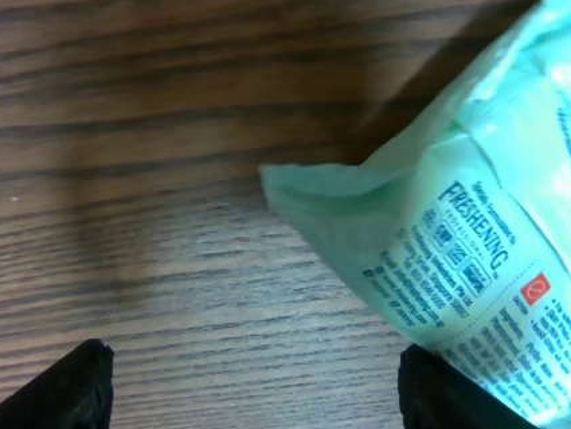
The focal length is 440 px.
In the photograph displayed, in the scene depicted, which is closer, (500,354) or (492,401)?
(492,401)

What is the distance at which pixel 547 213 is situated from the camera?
8.7 centimetres

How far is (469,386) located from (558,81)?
5.9 centimetres

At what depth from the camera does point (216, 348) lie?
4.52 inches

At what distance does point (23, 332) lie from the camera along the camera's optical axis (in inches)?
4.31

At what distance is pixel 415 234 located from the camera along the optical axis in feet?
0.272

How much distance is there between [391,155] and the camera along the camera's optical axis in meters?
0.089

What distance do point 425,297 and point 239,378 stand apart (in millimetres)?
60

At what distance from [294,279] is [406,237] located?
0.033 metres

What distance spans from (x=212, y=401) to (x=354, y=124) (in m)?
0.086

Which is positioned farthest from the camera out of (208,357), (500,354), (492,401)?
(208,357)

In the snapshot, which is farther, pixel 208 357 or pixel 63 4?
pixel 208 357

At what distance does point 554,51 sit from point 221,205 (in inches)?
2.84

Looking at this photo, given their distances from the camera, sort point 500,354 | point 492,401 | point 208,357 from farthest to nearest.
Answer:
point 208,357 > point 500,354 > point 492,401

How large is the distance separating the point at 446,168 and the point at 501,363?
0.042 m

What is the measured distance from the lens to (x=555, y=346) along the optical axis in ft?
0.300

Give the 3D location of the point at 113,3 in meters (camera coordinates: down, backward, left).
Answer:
(-0.039, -0.077, 0.032)

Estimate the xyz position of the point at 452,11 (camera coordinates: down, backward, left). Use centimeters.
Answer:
(-3.8, -8.1, -3.1)

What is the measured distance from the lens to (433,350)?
0.294 feet

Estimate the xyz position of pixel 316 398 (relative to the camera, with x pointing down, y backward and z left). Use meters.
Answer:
(0.052, -0.124, -0.009)

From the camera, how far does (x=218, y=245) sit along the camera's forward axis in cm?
10.1

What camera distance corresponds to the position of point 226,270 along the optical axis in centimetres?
10.4

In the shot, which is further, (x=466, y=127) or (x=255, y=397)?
(x=255, y=397)
